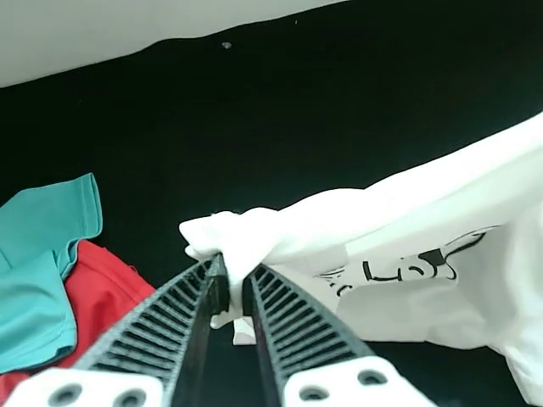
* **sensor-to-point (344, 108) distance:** 35.3cm
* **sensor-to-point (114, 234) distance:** 34.3cm
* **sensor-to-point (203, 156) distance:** 36.1cm
